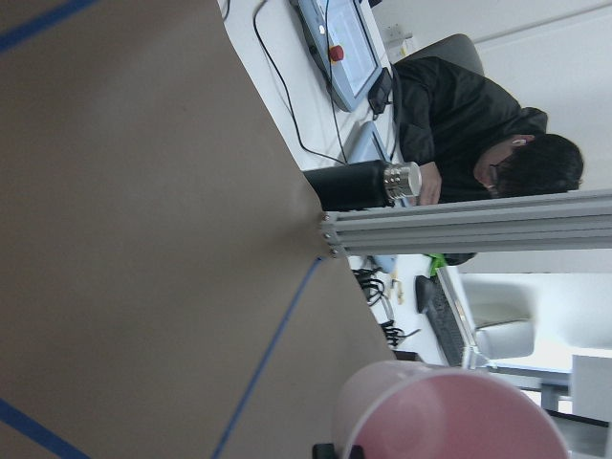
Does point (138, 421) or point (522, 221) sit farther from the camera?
point (522, 221)
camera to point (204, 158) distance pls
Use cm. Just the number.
47.9
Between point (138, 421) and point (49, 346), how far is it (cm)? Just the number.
12.7
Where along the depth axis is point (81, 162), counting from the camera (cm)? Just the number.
35.2
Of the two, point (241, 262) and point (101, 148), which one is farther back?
point (241, 262)
